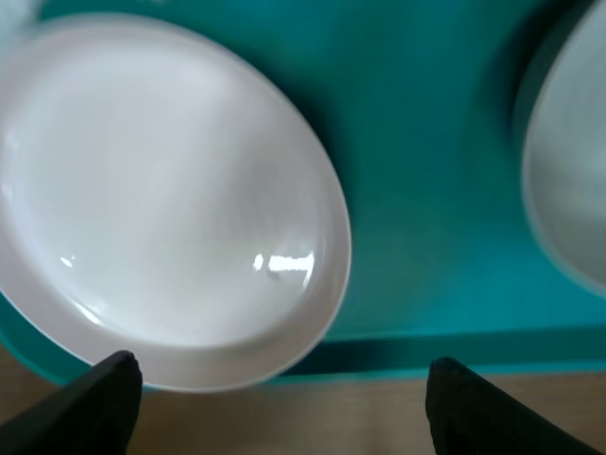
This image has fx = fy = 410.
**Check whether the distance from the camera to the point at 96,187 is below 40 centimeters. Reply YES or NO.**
YES

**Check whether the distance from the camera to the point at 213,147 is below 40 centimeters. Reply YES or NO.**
YES

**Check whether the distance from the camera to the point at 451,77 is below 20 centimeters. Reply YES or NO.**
YES

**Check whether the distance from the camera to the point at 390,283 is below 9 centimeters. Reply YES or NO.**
NO

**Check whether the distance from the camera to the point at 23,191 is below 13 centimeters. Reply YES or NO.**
NO

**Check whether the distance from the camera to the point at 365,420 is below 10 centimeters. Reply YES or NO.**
NO

